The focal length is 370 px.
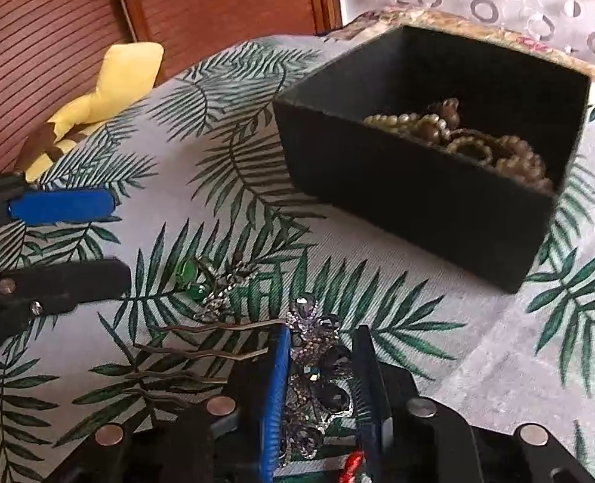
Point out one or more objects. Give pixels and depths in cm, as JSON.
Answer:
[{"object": "black open box", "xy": [413, 202], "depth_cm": 14.0}, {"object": "jewelled hair comb", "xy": [317, 369], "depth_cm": 11.4}, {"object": "green pendant", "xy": [189, 272], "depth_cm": 17.5}, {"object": "yellow plush toy", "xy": [108, 83], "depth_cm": 50.2}]

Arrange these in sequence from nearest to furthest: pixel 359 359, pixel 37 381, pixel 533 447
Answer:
1. pixel 533 447
2. pixel 359 359
3. pixel 37 381

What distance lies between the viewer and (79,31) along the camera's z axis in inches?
24.65

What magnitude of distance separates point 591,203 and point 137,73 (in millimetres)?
639

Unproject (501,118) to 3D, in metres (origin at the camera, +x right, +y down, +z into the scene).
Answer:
(0.124, -0.076, 0.192)

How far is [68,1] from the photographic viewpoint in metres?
0.566

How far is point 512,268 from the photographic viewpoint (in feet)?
0.404

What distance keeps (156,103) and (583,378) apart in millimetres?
386

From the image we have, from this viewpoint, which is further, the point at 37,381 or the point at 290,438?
the point at 37,381

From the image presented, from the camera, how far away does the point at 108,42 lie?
0.697m

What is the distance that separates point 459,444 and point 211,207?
17.4cm

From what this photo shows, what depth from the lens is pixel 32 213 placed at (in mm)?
158

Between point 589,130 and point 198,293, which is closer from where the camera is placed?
point 198,293

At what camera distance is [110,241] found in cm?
20.3

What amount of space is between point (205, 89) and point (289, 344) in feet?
0.954

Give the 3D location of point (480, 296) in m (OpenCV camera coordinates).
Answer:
(0.075, 0.022, 0.137)

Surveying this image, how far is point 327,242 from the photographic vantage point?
170 millimetres

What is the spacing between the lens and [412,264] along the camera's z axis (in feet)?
0.505
